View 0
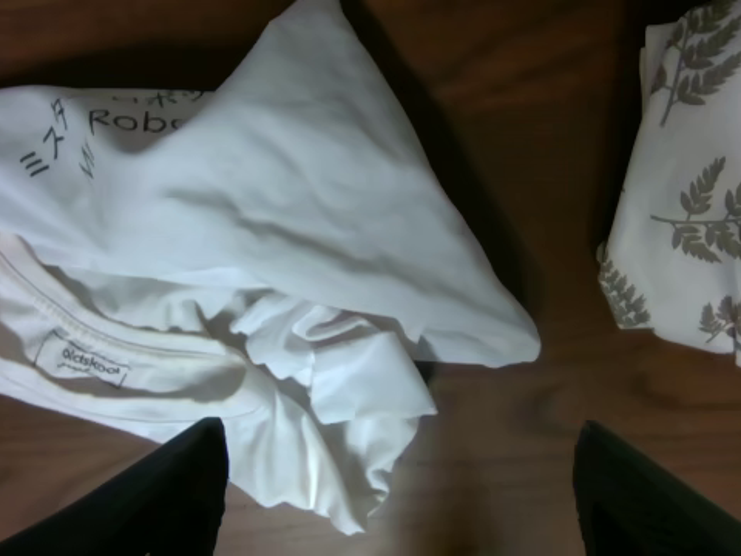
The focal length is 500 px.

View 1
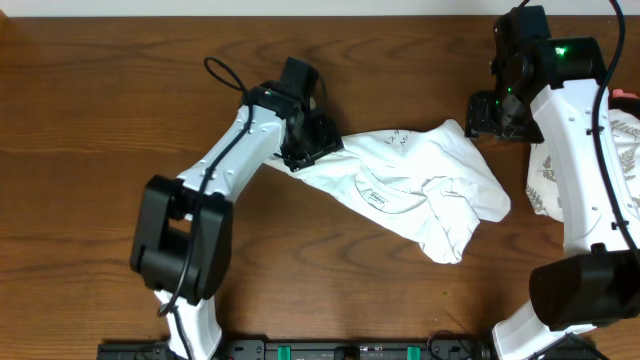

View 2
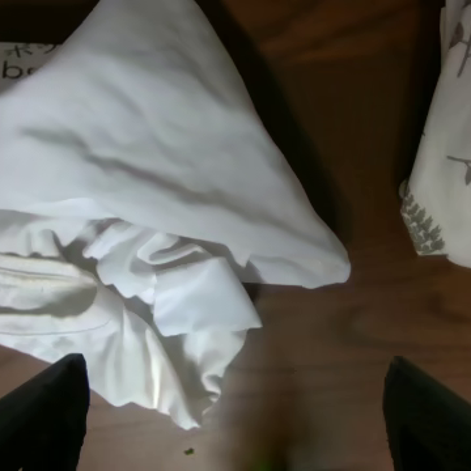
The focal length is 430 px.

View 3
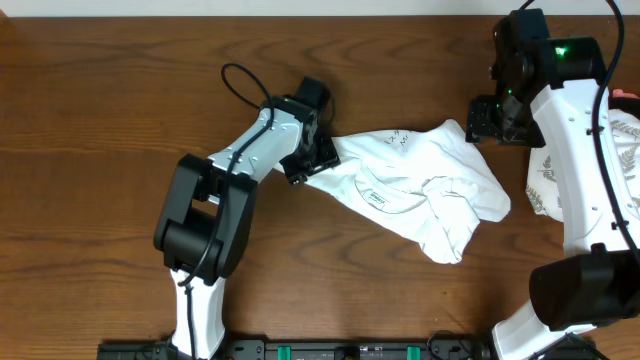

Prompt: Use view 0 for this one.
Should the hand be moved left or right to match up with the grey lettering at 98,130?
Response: left

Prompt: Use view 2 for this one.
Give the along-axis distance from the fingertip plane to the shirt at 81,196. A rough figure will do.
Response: approximately 0.16 m

